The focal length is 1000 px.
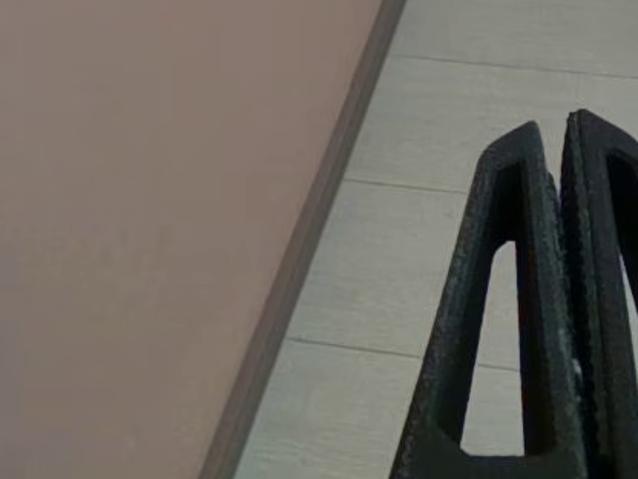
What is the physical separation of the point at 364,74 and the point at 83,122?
54.6 centimetres

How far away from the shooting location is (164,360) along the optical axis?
27.69 inches

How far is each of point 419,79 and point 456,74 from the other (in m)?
0.042

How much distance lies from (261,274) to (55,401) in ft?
1.016

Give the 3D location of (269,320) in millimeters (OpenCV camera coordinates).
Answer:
(-37, 67, 874)

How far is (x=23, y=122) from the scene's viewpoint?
0.511 meters

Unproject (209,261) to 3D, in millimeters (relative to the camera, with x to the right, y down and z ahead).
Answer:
(-75, 15, 752)

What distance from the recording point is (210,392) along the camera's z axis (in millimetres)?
788

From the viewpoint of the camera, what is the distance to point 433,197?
100.4 centimetres

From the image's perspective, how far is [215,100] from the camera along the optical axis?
0.729 metres

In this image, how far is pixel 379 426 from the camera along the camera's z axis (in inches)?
33.15

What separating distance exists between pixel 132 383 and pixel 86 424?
0.182 ft

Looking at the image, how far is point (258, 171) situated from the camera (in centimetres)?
82.7

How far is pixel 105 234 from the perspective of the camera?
60.2cm

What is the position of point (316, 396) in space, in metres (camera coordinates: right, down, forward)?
(0.003, 0.132, 0.871)

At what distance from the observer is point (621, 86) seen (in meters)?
1.068
